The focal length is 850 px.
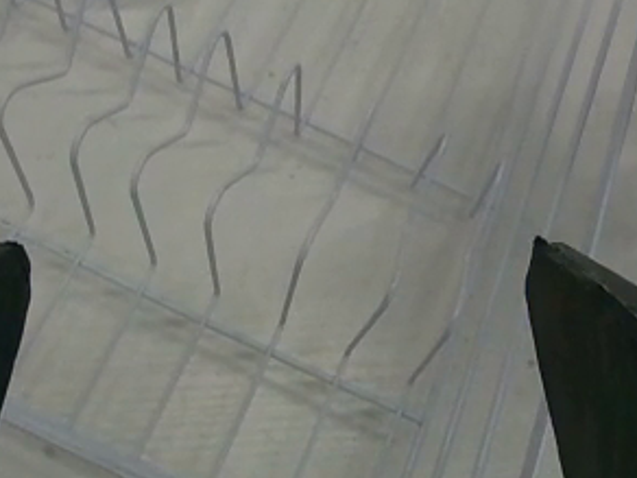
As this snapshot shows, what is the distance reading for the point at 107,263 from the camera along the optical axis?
385mm

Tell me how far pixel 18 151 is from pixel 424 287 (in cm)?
20.2

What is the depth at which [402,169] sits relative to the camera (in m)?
0.434

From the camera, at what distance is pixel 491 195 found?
43.7 cm

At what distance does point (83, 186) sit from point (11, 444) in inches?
4.61

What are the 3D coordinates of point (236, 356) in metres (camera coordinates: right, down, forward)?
(-0.036, 0.051, 0.382)

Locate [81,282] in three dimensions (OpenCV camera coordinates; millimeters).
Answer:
(-105, 19, 380)

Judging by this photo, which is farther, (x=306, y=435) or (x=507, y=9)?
(x=507, y=9)

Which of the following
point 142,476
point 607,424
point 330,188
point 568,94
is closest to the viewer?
point 607,424

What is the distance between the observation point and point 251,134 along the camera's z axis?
1.390 ft

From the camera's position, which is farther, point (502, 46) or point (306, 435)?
point (502, 46)

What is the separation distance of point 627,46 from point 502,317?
195 millimetres

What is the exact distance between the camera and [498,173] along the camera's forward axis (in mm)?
438

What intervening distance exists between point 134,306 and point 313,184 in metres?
0.105

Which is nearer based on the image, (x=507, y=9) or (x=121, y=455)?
(x=121, y=455)

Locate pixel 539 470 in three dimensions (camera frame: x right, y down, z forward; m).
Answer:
(0.099, 0.103, 0.391)

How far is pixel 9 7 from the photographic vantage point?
422 millimetres

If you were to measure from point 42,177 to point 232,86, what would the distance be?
105 mm

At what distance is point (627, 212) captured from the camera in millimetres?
451

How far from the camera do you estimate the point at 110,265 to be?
385mm

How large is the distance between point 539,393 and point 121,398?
191 mm

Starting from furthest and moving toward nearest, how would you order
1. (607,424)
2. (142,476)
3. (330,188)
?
(330,188) > (142,476) > (607,424)

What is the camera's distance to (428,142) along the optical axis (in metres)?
0.443
